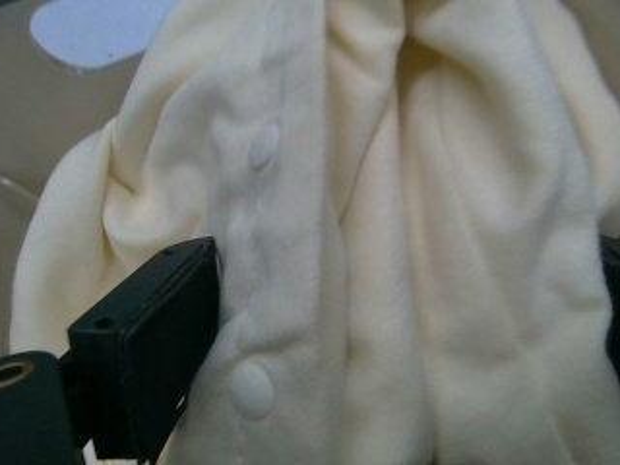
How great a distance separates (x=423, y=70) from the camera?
0.276 ft

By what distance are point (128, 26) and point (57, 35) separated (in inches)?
0.80

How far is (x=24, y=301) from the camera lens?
0.11 m

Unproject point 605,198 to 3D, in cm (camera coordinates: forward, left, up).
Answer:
(7.6, -5.7, 0.7)

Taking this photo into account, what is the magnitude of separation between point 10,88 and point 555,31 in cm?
15.3

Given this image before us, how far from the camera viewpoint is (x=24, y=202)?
15.9cm

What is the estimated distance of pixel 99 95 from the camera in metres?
0.15

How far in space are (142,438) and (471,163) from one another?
0.239ft

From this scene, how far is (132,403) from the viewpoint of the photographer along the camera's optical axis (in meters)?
0.06

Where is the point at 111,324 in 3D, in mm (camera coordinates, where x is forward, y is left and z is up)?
(65, 29, -14)

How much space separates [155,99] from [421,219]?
70 millimetres

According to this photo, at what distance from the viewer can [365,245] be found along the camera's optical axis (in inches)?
3.11

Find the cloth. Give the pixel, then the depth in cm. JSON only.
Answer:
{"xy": [442, 194], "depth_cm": 7.9}

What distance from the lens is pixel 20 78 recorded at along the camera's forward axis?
13.8cm

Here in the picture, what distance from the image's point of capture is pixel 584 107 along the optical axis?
0.08 metres

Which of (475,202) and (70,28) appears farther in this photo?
(70,28)

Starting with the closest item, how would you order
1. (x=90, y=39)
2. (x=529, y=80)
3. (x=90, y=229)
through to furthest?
(x=529, y=80), (x=90, y=229), (x=90, y=39)
